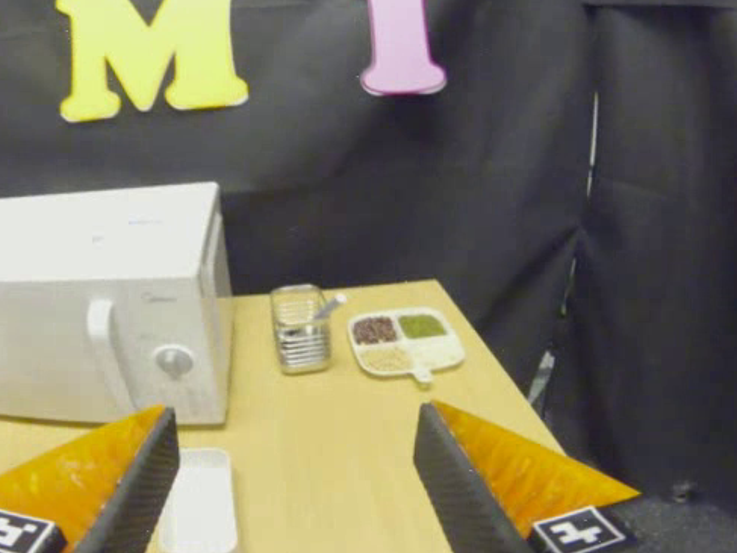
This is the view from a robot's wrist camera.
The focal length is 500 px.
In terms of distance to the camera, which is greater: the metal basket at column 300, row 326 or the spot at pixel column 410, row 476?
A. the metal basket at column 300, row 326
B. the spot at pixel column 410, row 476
A

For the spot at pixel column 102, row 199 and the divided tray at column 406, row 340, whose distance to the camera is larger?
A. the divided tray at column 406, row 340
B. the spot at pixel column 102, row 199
A

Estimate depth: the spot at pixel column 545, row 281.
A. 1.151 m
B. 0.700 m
A

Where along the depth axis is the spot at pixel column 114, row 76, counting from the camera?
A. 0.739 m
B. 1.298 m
A

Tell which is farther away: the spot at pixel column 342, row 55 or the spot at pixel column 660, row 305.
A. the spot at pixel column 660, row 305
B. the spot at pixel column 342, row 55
A

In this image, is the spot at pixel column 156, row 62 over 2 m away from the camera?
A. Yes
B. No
B

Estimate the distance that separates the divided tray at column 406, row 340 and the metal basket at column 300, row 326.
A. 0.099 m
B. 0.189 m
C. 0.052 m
B

